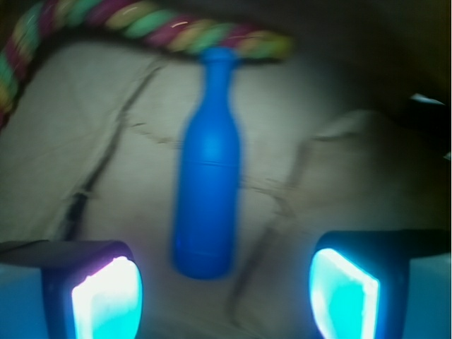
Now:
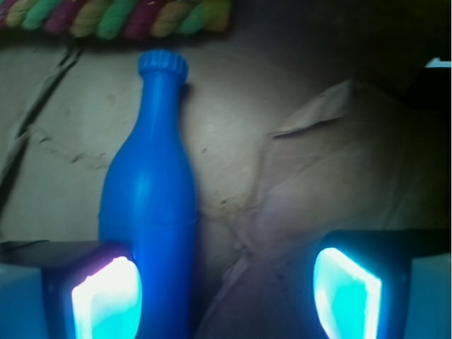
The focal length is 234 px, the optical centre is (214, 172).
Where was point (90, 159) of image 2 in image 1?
[173, 142]
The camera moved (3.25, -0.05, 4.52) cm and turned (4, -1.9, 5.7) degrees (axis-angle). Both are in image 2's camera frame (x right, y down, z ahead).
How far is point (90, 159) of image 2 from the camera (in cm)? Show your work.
Match in image 1: (173, 142)
Lens distortion: small
With the camera's turn undone = (173, 142) rotated by (-4, 1.9, -5.7) degrees = (179, 162)
Shift in x = 179 - 90 = 89 px
Pixels from centre = 179 - 214 = -35 px
Depth = (focal length * move right - pixels from centre * move ahead) / shift = (234 * 3.25 - (-35) * 4.52) / 89 = (760.5 - (-158.2)) / 89 = 918.7 / 89 = 10.3 cm
